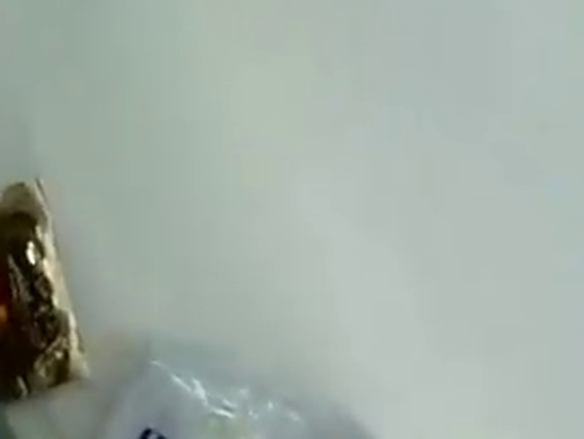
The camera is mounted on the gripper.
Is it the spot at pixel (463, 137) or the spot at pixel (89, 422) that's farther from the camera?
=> spot at pixel (463, 137)
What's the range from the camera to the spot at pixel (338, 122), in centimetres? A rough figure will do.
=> 15
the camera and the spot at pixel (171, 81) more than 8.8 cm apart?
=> yes
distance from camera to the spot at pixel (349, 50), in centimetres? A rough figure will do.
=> 16
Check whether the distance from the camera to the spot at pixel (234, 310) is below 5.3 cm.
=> no
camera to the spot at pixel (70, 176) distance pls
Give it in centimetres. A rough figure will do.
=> 13
